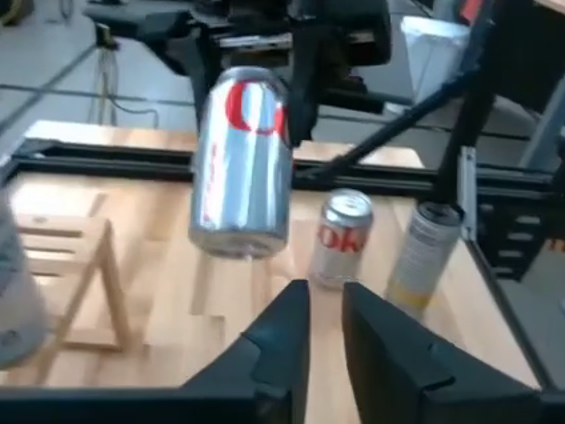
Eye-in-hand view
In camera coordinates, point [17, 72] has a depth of 117 inches.
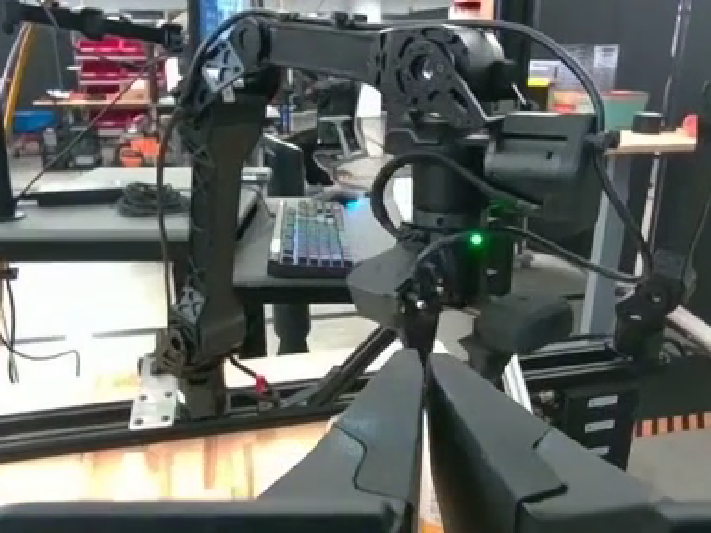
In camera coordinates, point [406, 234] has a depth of 17 inches.
